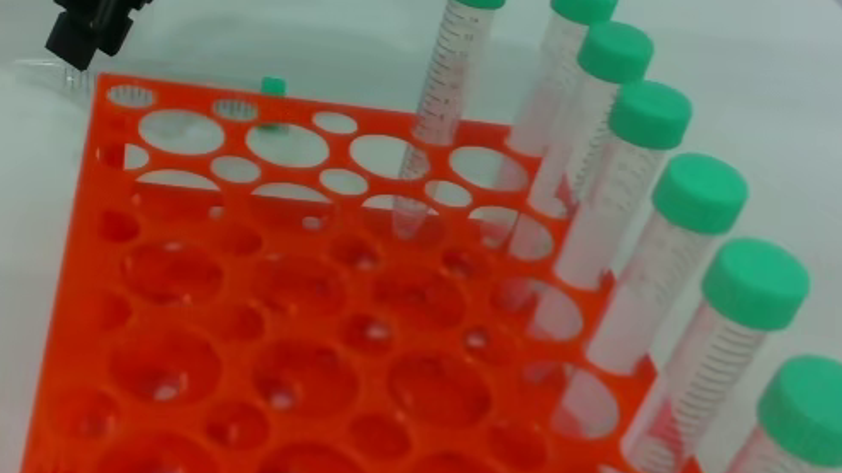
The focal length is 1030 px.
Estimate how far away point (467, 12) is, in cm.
34.8
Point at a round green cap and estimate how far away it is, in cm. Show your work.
Location: (812, 405)
Edge pixels: (810, 356), (810, 463)
Apparent size = 463 - 356 = 107 px
Physical size ≈ 2.2 cm
Distance = focal length · physical size / apparent size = 1030 · 2.2 / 107 = 21.2 cm
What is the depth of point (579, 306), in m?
0.321
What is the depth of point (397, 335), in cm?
30.1
